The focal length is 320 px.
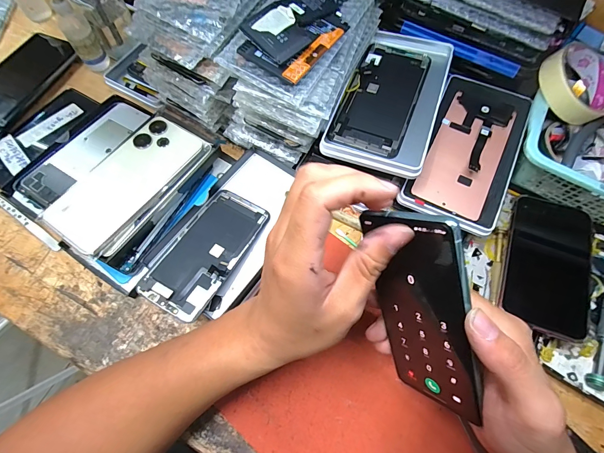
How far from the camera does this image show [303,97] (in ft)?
0.948

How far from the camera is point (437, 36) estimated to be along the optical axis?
1.209 feet

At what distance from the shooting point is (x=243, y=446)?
285 mm

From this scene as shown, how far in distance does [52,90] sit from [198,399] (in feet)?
1.473

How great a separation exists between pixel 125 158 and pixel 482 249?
41.0 cm

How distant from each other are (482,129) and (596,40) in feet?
0.515

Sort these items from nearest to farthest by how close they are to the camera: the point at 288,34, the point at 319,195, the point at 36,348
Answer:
the point at 319,195
the point at 288,34
the point at 36,348

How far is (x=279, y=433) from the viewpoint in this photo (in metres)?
0.284

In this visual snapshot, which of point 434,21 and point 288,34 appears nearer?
point 288,34

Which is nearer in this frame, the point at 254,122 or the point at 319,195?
the point at 319,195

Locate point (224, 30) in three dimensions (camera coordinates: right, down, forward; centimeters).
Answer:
(-7.3, -18.4, 30.5)

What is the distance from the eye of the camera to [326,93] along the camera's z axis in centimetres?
30.2

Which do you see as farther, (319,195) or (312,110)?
(312,110)

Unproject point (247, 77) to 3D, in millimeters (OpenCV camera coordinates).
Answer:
(-48, -133, 288)

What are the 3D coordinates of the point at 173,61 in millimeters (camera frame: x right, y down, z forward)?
(-126, -161, 316)

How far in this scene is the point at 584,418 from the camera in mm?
296

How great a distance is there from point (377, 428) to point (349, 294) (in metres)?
0.170

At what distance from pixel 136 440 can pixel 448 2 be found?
0.485m

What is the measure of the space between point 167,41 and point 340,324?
1.008ft

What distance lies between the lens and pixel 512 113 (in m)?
0.369

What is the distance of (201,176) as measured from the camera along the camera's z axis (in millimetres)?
377

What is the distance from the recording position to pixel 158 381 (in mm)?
234

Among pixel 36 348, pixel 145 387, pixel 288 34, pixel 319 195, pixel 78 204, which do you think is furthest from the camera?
pixel 36 348
